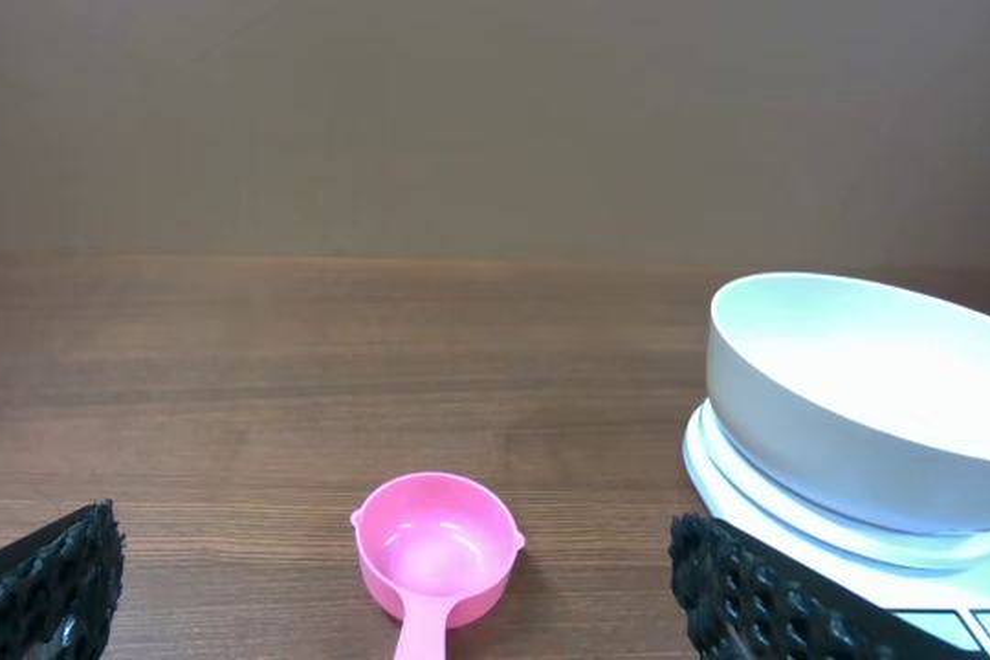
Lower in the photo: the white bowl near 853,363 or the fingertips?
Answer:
the fingertips
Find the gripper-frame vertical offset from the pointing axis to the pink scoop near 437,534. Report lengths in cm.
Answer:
down by 15.4 cm
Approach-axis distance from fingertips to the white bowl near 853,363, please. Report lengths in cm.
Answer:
24.3 cm
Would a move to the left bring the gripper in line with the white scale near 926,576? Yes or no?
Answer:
no
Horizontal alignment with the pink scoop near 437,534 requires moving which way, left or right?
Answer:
right
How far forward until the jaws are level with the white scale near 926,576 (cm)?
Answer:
12.2 cm
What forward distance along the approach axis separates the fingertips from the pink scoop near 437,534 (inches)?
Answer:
6.1 in
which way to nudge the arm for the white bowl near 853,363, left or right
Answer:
right
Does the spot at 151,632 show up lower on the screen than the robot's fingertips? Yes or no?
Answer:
yes
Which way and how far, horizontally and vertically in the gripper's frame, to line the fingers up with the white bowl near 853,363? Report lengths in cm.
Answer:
right by 26.8 cm; down by 10.3 cm
